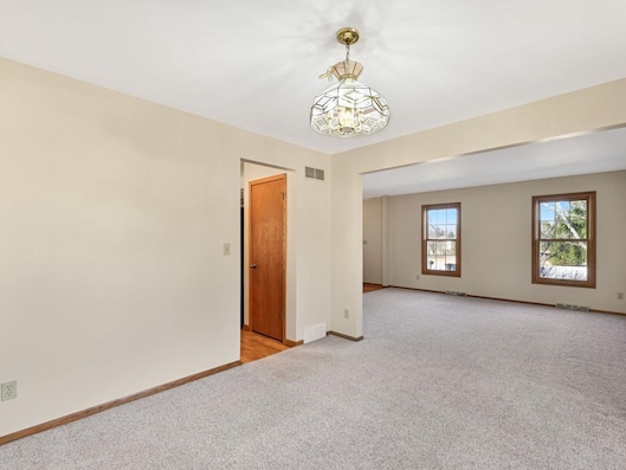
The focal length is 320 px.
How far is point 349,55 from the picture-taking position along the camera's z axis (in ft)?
6.65

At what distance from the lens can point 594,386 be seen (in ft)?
8.79

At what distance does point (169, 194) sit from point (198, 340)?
1.38 meters

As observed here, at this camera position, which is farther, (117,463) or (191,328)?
(191,328)

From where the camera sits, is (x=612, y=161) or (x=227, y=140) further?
(x=612, y=161)

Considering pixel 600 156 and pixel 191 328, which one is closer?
pixel 191 328

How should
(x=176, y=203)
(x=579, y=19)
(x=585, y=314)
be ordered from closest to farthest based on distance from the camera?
1. (x=579, y=19)
2. (x=176, y=203)
3. (x=585, y=314)

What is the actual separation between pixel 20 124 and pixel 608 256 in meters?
7.83

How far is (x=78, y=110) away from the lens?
2428 mm

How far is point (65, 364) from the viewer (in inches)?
92.2

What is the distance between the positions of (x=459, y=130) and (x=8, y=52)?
3.51m

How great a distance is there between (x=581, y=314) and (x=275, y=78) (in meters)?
6.21

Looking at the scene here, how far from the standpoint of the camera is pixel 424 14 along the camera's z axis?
5.42 feet

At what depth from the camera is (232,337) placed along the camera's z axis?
3.30 meters

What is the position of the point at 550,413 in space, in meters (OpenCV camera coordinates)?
(1.79, 1.34, 2.29)

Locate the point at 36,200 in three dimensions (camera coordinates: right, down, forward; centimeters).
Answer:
(-188, -23, 225)

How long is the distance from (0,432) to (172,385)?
1.06 meters

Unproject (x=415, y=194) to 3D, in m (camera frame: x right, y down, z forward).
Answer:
(2.65, -1.02, 8.02)

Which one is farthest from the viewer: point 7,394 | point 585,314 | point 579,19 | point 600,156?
point 585,314

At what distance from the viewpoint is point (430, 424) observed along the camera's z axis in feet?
7.22

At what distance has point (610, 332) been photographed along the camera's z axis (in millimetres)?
4204

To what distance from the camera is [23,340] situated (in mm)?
2188

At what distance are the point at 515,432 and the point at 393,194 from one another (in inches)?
265
